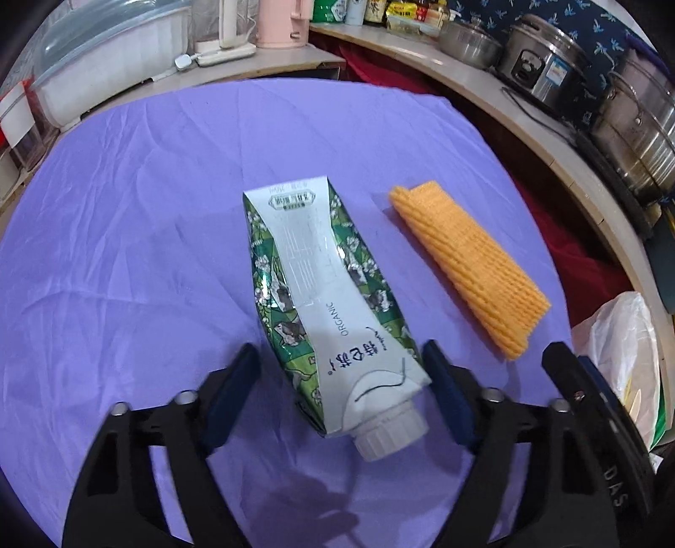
From this vantage point, how far off is the point at (388, 55) in mm? A rough figure will do. Reply in plain English.
About 384 millimeters from the camera.
Which is at less depth: the point at (332, 434) or the point at (554, 261)? Reply in plain English.
Looks like the point at (332, 434).
Looking at this photo, what's the depth of the point at (265, 139) in mm? A rough figure will do. Reply in plain English.
Roughly 203 millimeters.
Depth of the point at (176, 180) from the viewer in mm? A rough figure will do. Reply in plain English.
168 millimeters, roughly.
